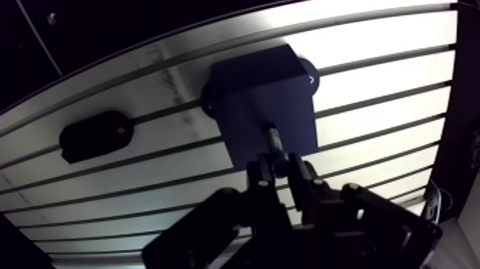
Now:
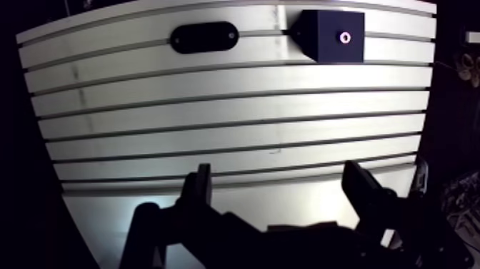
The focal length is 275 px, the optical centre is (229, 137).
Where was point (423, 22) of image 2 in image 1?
[435, 22]
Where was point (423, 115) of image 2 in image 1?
[435, 147]
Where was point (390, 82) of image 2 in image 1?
[383, 124]
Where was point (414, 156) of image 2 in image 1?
[423, 190]
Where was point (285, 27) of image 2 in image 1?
[191, 97]
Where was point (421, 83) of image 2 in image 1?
[432, 111]
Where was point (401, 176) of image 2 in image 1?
hidden
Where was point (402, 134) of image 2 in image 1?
[405, 174]
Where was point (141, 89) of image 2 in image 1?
[66, 189]
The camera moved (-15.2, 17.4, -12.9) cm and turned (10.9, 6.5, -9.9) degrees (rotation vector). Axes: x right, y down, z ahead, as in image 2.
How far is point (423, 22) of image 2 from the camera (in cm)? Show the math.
Match in image 1: (435, 22)
Lens distortion: too large to triangulate
Depth by eye ≈ 38.7 cm
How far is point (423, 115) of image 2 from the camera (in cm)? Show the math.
Match in image 1: (435, 147)
Lens distortion: too large to triangulate
Depth by eye ≈ 47.3 cm
